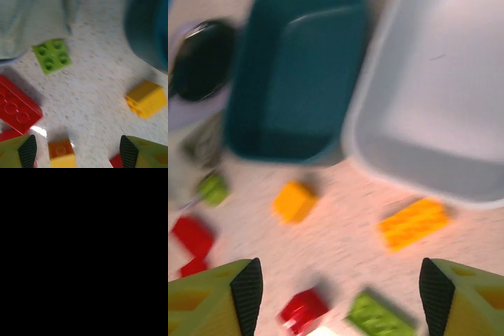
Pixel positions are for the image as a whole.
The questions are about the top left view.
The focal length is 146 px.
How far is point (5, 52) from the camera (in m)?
0.141
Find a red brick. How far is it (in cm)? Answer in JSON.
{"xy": [7, 103], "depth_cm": 14.9}
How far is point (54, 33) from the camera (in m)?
0.125
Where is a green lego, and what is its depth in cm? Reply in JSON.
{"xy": [52, 55], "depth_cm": 14.8}
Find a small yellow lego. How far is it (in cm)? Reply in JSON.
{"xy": [62, 158], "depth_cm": 17.8}
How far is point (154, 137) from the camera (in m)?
0.257
